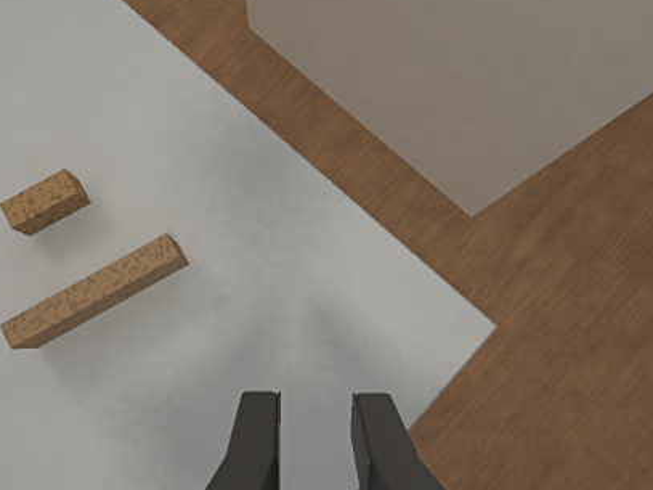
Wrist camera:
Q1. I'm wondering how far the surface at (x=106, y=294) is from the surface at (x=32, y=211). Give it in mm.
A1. 82 mm

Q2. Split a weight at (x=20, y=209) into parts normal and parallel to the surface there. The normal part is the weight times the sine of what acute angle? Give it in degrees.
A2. 90 degrees

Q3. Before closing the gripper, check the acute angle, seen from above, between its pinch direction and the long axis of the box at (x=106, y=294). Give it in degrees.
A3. 30 degrees

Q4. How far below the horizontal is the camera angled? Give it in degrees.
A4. 80 degrees

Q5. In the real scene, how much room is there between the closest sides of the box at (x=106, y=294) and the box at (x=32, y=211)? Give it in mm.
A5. 58 mm

